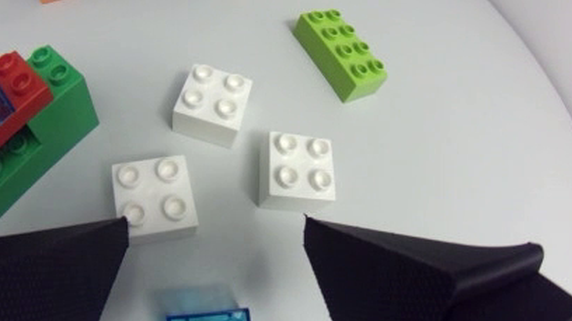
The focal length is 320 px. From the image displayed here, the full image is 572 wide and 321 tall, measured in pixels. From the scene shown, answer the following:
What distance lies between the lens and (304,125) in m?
0.179

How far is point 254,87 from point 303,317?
125 millimetres

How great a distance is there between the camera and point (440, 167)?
0.661 feet

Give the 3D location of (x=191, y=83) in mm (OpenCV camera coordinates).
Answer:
(-44, -37, 144)

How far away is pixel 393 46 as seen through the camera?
24.5 centimetres

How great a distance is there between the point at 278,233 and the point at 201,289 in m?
0.044

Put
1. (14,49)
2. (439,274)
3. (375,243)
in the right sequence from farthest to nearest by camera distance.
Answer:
(14,49) → (375,243) → (439,274)

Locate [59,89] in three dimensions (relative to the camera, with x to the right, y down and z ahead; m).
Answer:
(-0.088, -0.028, 0.101)

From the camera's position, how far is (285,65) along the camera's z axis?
0.194m

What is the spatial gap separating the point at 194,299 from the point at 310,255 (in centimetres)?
5.4

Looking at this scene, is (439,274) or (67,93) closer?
(439,274)

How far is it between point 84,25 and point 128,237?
5.78 inches

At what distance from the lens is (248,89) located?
0.503 feet

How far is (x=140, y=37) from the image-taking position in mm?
170

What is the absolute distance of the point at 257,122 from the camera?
0.169 metres

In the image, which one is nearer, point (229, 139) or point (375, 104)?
point (229, 139)

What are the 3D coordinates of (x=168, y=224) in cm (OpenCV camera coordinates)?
(-4.4, 2.5, 11.4)

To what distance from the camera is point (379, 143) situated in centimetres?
19.1

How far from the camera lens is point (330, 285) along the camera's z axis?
0.095 metres

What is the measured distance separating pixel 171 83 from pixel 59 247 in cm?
12.5

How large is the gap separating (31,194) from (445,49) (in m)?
0.347

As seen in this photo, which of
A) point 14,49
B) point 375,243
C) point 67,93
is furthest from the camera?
point 14,49
